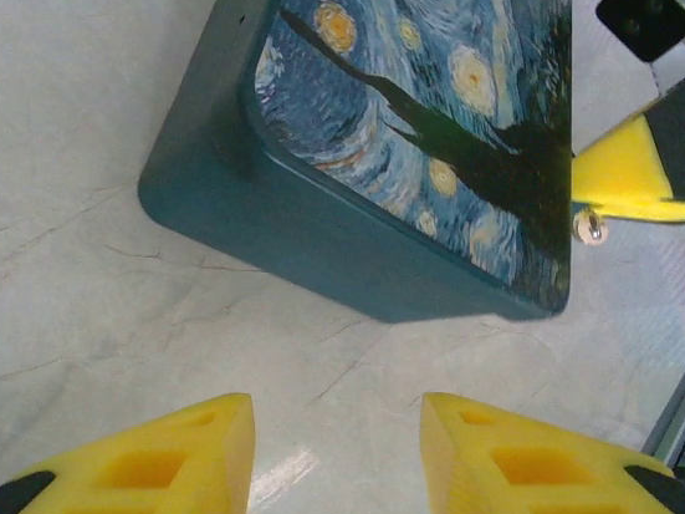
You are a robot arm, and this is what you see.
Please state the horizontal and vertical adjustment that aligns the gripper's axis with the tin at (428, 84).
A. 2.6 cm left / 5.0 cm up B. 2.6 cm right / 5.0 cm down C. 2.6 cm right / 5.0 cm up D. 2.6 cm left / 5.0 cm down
C
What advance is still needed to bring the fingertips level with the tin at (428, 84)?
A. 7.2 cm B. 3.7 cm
A
